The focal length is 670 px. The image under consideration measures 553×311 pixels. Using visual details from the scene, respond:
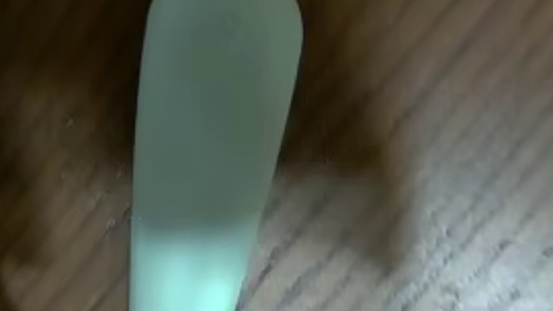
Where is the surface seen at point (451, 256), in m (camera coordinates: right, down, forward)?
(0.030, 0.017, 0.113)

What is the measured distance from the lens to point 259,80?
0.329ft

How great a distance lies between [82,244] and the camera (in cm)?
11.0

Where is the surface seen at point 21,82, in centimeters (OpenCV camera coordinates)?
(-3.9, -1.1, 10.0)

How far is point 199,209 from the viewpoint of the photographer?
0.351ft

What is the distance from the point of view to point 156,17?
97mm

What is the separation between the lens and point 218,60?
99 mm

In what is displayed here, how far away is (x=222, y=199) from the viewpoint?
0.106m

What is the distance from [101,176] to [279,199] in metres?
0.029

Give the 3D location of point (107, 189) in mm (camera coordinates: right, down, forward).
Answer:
(-27, 6, 106)

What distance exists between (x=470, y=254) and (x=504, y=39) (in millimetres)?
36

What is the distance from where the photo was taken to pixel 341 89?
10.3cm

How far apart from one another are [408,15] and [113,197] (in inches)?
2.12

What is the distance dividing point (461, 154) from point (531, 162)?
1.2cm

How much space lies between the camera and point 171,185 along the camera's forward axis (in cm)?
10.5

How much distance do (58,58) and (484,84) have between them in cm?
6.5

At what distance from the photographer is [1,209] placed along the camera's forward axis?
107 mm

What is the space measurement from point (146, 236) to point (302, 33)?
4.1 centimetres
